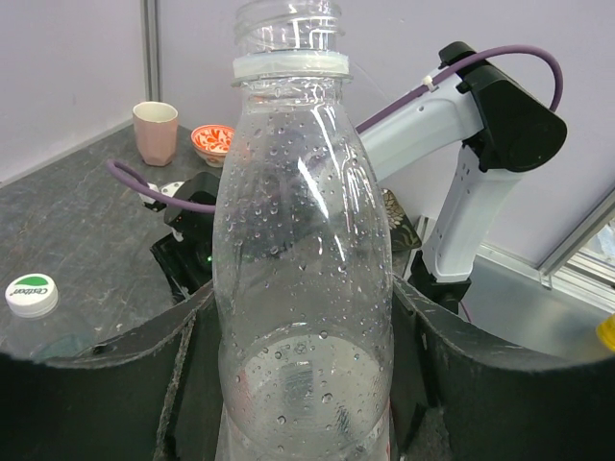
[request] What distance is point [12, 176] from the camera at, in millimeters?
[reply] 682
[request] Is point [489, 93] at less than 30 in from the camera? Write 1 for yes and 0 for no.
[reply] 1
